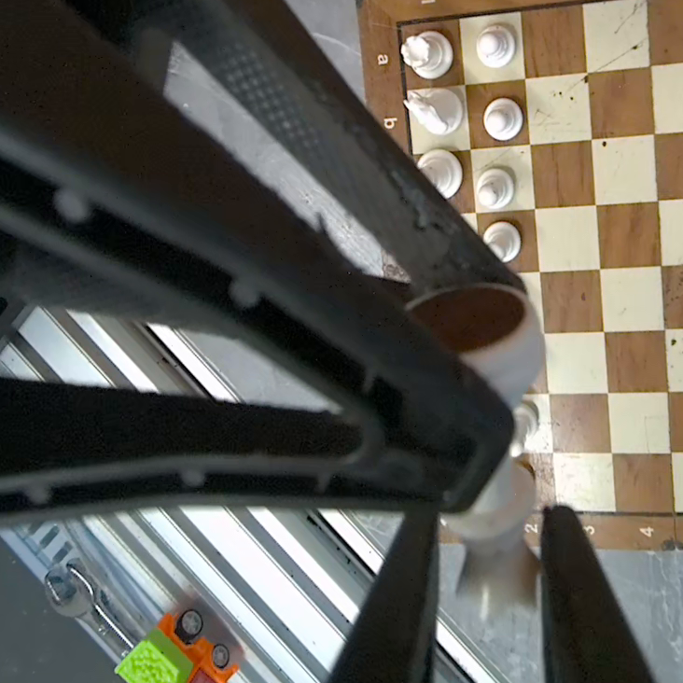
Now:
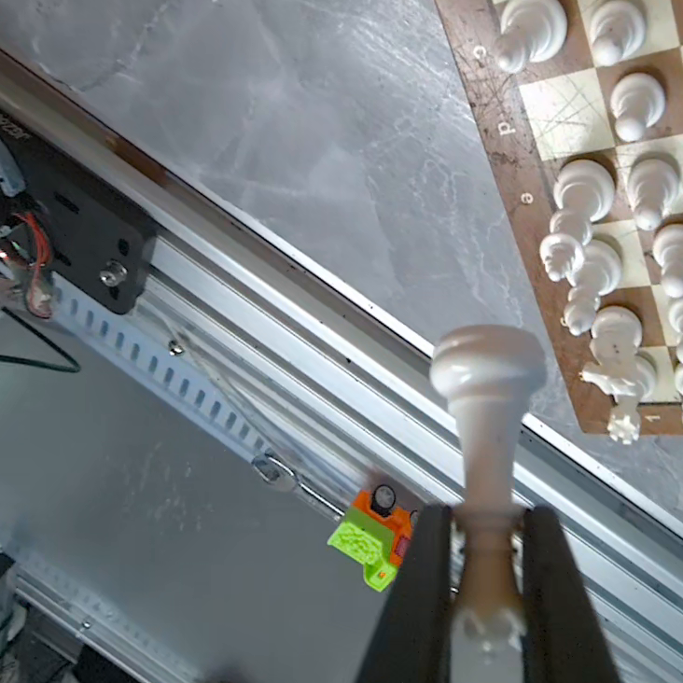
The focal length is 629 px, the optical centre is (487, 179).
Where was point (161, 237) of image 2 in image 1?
[42, 304]
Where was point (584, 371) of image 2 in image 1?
hidden
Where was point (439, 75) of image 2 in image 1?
hidden
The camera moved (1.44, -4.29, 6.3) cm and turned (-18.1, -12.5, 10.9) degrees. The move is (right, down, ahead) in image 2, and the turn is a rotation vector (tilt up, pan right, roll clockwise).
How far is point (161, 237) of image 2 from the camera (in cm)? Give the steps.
In image 1: (42, 304)
Lens distortion: small, but non-square pixels can throw off triangulation
Depth by eye ≈ 32.2 cm
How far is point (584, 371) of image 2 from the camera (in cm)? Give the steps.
In image 1: hidden, so can't triangulate
Depth by eye ≈ 23.9 cm
